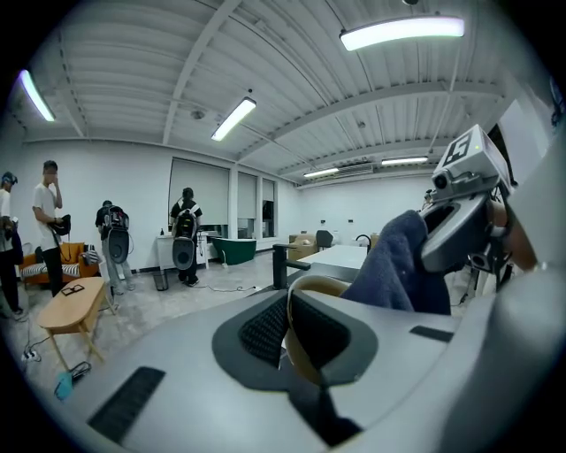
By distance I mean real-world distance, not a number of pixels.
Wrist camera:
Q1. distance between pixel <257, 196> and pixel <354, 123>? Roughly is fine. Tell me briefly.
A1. Close to 3.4 meters.

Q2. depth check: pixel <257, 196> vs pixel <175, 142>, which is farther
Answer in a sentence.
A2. That would be pixel <257, 196>.

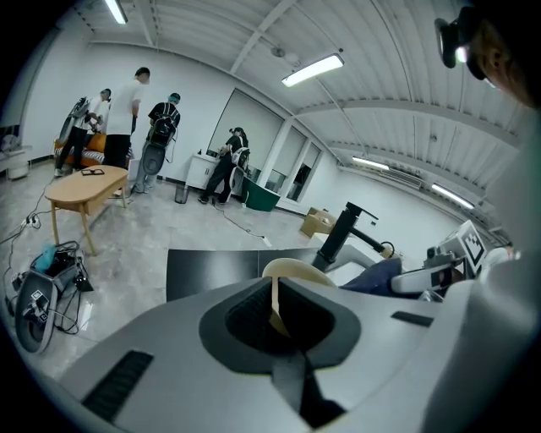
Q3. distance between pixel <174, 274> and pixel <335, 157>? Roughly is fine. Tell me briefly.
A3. Close to 5.6 meters.

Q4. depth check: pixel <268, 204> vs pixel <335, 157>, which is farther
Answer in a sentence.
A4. That would be pixel <335, 157>.

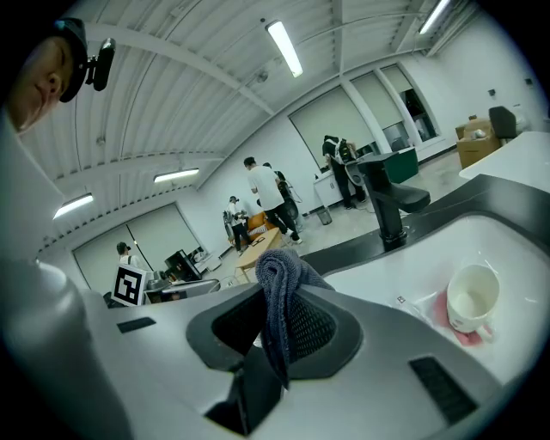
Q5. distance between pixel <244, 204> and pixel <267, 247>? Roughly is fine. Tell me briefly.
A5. Close to 2.7 meters.

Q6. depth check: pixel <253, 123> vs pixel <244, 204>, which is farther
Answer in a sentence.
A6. That would be pixel <244, 204>.

